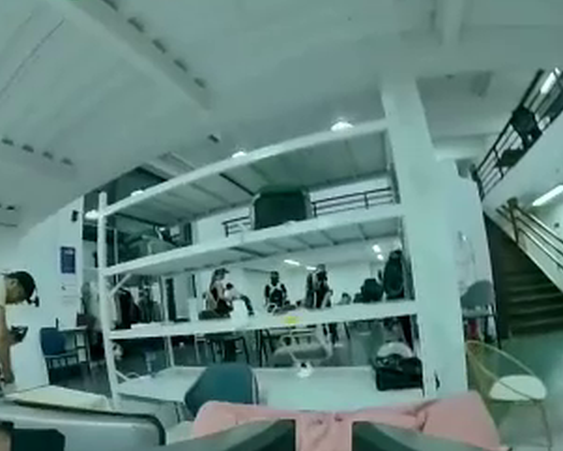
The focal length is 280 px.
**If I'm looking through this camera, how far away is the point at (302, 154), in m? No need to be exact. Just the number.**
1.5

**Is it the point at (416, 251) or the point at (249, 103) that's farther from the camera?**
point at (249, 103)

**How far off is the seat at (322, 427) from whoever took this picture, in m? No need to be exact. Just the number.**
0.5

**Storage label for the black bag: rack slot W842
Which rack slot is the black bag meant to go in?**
slot W842

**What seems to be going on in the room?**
people working in a shared workspace

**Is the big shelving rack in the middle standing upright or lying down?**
The rack is standing upright.

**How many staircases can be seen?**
There is one staircase.

